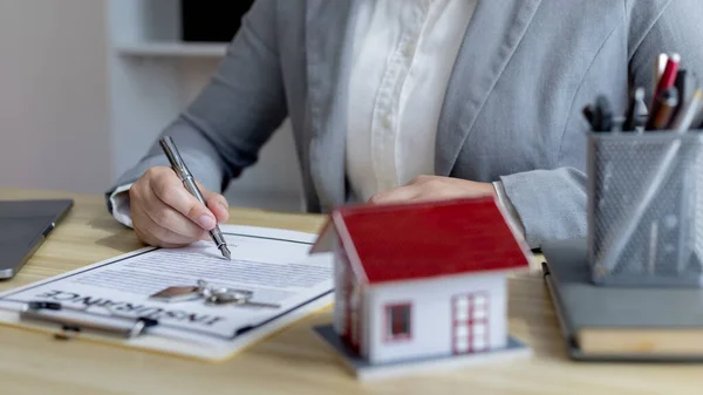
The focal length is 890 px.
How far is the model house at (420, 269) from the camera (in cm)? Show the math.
Edge pixels: (311, 251), (529, 251)
Physical size across the view ≈ 13.8 cm
Size in pixels = 529 - 311 = 218 px
Distance from the camera = focal length × physical size / size in pixels = 890 × 13.8 / 218 = 56.3 cm
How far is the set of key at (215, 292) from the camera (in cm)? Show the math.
Edge pixels: (150, 295), (279, 304)
Physical size across the view ≈ 10.3 cm
Size in pixels = √((279 - 150)² + (304 - 295)²) = 129 px
Distance from the camera = focal length × physical size / size in pixels = 890 × 10.3 / 129 = 71.1 cm
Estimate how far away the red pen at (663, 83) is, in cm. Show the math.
Edge pixels: (658, 54), (652, 107)
Physical size across the view ≈ 3.8 cm
Size in pixels = √((658 - 652)² + (107 - 54)²) = 53 px
Distance from the camera = focal length × physical size / size in pixels = 890 × 3.8 / 53 = 63.8 cm
